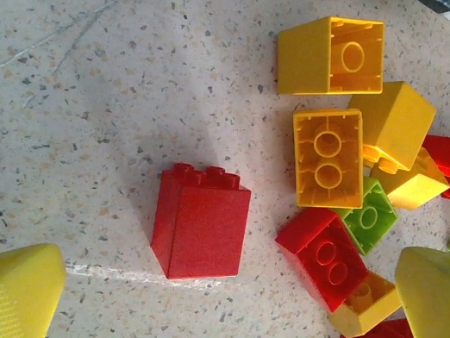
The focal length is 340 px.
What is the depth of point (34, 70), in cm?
13.3
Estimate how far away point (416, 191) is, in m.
0.20
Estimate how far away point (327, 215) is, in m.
0.17
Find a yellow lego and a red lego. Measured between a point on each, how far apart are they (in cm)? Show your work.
Yellow lego: pixel (328, 55), depth ~ 13.7 cm
Red lego: pixel (202, 206), depth ~ 13.5 cm
Difference across the image ~ 8.0 cm
Depth difference = 13.7 - 13.5 = 0.2 cm
Straight-line distance = sqrt(difference across the image**2 + depth difference**2) = sqrt(8.0**2 + 0.2**2) = 8.0 cm
